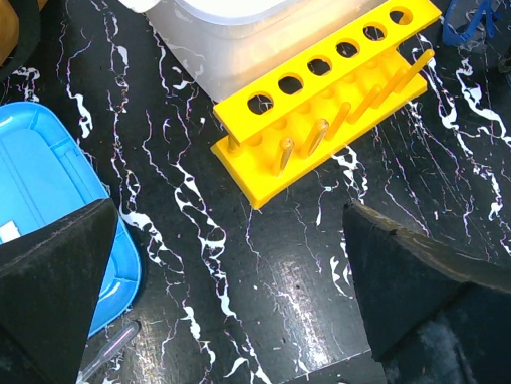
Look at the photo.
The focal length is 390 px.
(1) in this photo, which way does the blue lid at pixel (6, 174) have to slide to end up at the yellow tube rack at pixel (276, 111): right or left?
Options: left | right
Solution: right
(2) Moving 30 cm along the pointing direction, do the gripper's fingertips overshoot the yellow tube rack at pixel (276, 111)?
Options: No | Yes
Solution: Yes
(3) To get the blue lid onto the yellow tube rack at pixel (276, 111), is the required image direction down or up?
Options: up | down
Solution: up
